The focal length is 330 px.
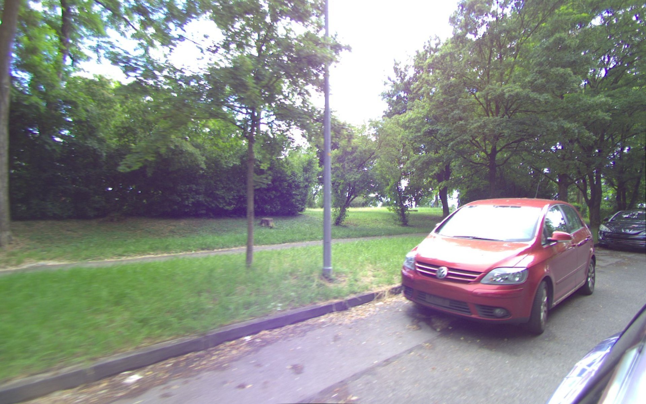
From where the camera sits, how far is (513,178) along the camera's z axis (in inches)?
1111

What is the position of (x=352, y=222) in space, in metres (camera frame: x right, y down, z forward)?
(1.90, 1.31, 18.65)

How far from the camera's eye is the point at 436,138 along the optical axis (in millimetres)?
11884

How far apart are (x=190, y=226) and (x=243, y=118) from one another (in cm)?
795

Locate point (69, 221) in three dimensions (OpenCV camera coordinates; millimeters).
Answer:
(-8663, 766, 11605)

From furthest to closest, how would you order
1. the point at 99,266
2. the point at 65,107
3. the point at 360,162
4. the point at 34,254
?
the point at 360,162, the point at 65,107, the point at 34,254, the point at 99,266

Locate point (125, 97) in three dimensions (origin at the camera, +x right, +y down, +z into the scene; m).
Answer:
(-2.50, -1.26, 4.33)

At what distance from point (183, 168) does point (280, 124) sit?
7.59 m

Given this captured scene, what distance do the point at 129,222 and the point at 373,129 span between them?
1131cm

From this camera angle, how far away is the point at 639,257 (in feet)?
30.7

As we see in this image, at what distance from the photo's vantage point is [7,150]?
1047 cm

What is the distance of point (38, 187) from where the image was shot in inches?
452

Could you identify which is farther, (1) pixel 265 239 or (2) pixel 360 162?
(2) pixel 360 162

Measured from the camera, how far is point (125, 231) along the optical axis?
11549 mm

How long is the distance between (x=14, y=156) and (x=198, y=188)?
5882mm

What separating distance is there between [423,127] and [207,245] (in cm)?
847

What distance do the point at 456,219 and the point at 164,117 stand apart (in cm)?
560

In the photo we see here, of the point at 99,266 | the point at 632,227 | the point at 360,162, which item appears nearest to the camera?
the point at 99,266

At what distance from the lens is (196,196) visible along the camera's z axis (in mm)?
13955

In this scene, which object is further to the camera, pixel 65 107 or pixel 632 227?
pixel 632 227

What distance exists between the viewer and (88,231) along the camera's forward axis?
10.9 metres

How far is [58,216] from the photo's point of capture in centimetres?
1183

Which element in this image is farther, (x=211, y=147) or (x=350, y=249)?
(x=211, y=147)
